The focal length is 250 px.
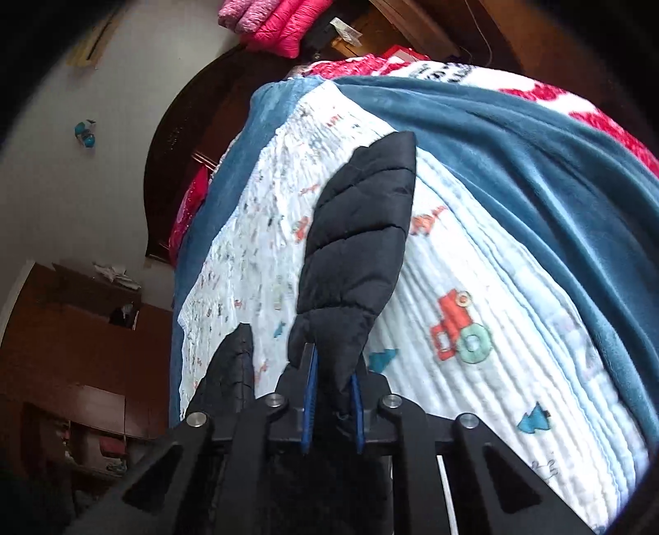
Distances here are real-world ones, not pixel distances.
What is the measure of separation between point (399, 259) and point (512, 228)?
76 mm

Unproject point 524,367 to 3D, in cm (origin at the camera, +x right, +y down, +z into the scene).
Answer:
(9.6, 4.2, 9.3)

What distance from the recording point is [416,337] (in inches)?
5.74

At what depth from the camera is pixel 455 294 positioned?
0.134 metres

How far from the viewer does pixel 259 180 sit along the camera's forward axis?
0.585 metres

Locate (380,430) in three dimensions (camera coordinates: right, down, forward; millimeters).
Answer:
(15, 45, 67)

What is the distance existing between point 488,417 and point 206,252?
1.136 meters

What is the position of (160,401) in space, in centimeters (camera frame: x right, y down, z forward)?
(-171.4, 118.2, 191.6)

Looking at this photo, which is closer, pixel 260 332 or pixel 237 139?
pixel 260 332

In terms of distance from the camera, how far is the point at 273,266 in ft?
1.143

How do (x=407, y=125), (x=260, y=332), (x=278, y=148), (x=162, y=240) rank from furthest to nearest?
(x=162, y=240)
(x=278, y=148)
(x=260, y=332)
(x=407, y=125)

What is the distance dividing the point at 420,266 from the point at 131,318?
3049 mm

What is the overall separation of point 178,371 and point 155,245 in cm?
159.8

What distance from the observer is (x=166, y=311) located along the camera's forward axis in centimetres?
255.1

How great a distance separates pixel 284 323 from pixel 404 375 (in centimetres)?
16.6

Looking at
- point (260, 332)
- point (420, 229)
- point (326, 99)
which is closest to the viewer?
point (420, 229)

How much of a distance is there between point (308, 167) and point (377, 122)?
0.125 m

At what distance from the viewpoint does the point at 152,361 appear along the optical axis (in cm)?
209.7

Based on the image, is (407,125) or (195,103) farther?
(195,103)

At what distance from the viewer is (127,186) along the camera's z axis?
1.478 metres

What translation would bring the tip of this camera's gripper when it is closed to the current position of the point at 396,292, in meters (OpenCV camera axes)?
(0.043, -0.030, 0.036)

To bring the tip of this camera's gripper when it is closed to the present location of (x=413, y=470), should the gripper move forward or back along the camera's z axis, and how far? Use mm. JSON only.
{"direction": "back", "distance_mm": 83}

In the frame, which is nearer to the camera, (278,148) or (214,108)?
(278,148)

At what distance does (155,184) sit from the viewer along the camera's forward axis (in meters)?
1.560

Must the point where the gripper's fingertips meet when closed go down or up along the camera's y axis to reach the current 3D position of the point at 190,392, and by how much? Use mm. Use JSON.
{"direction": "down", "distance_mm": 308}

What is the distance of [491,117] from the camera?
142 mm

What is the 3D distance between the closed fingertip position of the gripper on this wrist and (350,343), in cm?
2.4
